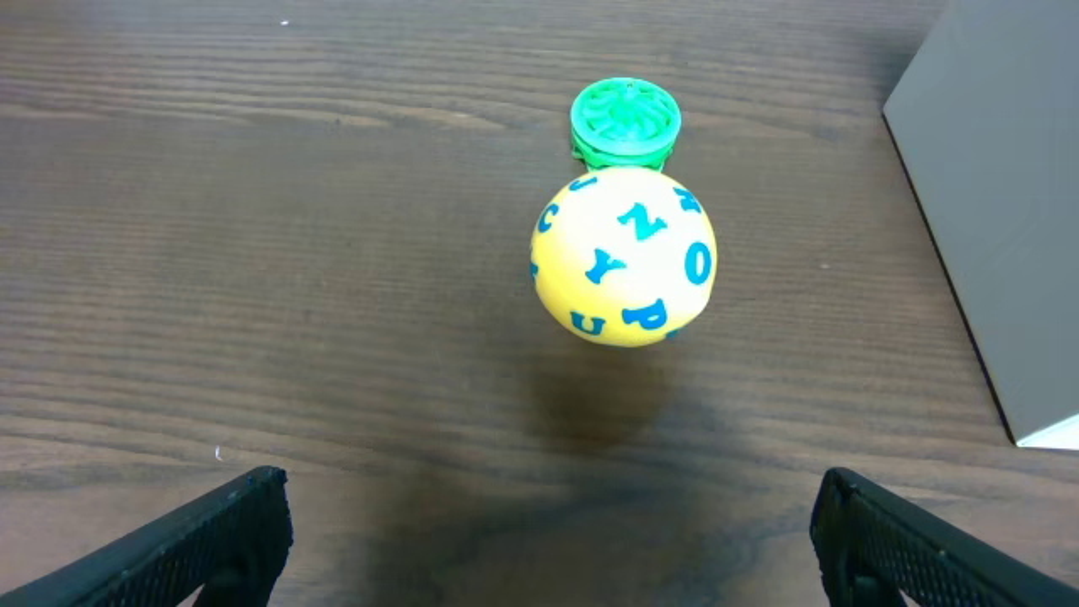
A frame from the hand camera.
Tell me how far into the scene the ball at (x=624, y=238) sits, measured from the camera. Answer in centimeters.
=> Estimated at 16.8 centimeters.
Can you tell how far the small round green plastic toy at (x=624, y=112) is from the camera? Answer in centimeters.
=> Somewhere near 25.8 centimeters.
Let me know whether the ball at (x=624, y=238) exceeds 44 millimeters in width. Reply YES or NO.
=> YES.
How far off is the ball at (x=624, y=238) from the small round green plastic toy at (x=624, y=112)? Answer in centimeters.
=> Close to 11.5 centimeters.
